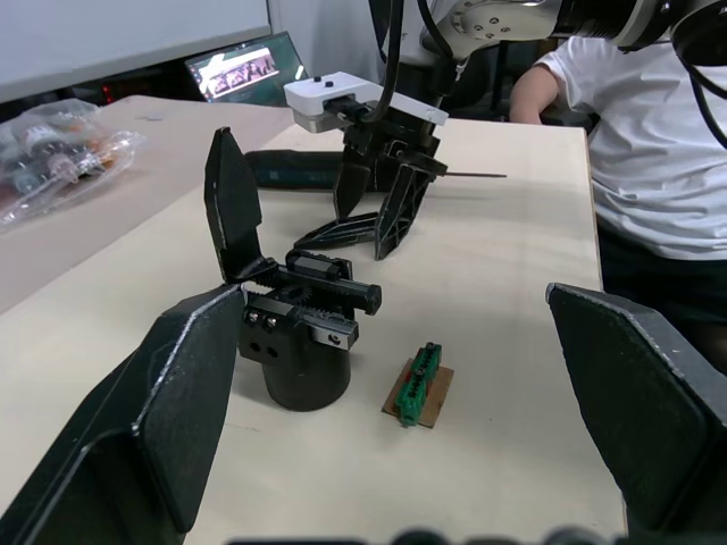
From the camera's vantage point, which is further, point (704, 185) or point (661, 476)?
point (704, 185)

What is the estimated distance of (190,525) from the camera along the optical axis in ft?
0.229

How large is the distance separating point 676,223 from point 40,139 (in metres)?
0.918

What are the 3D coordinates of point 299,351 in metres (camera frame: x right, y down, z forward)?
(-0.029, 0.038, 0.206)

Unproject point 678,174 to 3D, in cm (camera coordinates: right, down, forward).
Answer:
(53.4, -15.7, 74.8)

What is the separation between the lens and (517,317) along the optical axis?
0.291 m

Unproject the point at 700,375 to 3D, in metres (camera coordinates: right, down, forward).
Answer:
(0.049, 0.016, 0.064)

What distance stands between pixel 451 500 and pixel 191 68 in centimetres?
84.8

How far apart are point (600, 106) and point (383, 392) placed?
83.1 cm

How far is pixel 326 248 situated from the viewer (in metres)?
0.363

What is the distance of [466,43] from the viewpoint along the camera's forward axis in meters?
0.294

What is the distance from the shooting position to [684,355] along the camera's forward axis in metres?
0.067

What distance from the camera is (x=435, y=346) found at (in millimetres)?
251

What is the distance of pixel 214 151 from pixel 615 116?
84.8 cm

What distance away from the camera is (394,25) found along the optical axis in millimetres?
259

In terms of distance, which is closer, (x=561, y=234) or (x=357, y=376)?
(x=357, y=376)

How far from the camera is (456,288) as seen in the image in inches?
12.54

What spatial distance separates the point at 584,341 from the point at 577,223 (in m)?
0.339

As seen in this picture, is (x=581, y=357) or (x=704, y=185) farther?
(x=704, y=185)

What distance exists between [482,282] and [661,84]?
68.5 centimetres

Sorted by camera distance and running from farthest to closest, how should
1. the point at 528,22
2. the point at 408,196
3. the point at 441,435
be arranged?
1. the point at 408,196
2. the point at 528,22
3. the point at 441,435

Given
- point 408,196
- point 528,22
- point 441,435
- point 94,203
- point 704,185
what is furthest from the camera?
point 704,185

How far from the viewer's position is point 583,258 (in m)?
0.346
